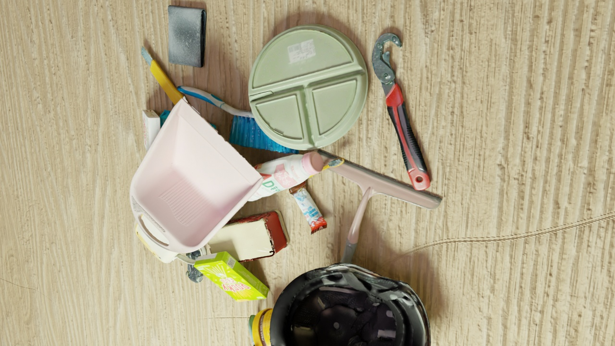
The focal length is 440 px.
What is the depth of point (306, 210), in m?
0.858
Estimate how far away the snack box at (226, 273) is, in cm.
94.9
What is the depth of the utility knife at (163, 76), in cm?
98.6
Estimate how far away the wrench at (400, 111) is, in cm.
75.3
